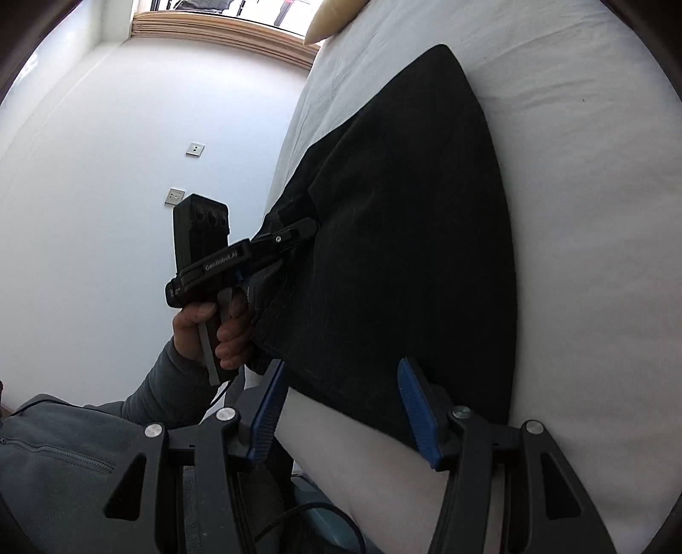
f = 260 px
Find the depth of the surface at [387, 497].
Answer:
12.2cm
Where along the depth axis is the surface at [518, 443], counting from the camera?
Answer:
6.4cm
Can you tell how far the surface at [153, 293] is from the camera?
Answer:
100.3cm
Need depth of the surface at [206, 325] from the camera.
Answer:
24.1cm
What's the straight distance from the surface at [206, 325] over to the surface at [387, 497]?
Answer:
22.3cm
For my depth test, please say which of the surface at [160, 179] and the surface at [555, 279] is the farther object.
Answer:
the surface at [160, 179]
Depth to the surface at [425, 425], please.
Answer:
8.2cm
